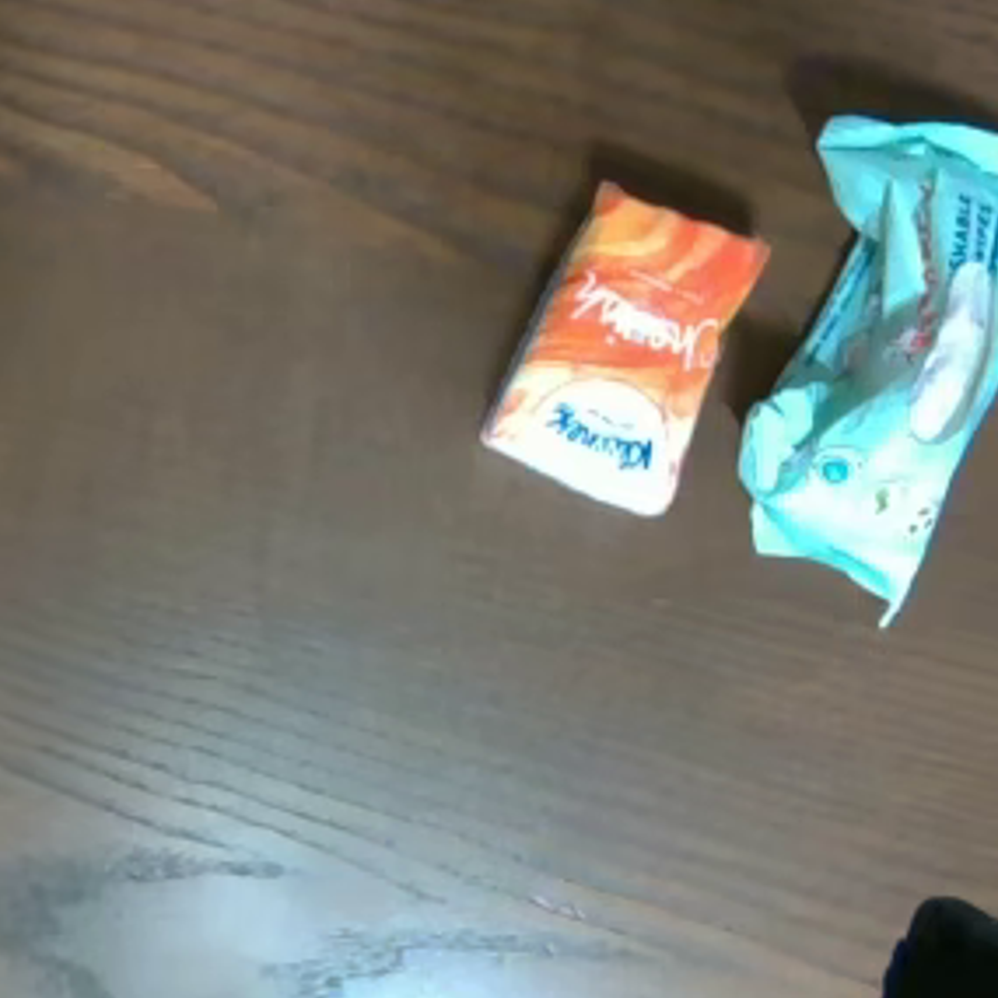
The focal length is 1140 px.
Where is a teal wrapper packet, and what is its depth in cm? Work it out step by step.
Position in the image: (978, 211)
Opposite edges: (762, 550), (990, 135)
Size in pixels = sqrt((990 - 762)^2 + (550 - 135)^2) = 474 px
Physical size: about 11.6 cm
Depth = focal length * physical size / size in pixels = 1140 * 11.6 / 474 = 27.9 cm
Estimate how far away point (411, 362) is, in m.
0.324
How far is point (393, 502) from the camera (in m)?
0.325
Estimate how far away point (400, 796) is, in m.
0.327
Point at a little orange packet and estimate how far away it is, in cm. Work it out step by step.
Position in the image: (597, 411)
Opposite edges: (570, 485), (676, 215)
Size in pixels = sqrt((676 - 570)^2 + (485 - 215)^2) = 290 px
Physical size: about 7.2 cm
Depth = focal length * physical size / size in pixels = 1140 * 7.2 / 290 = 28.3 cm
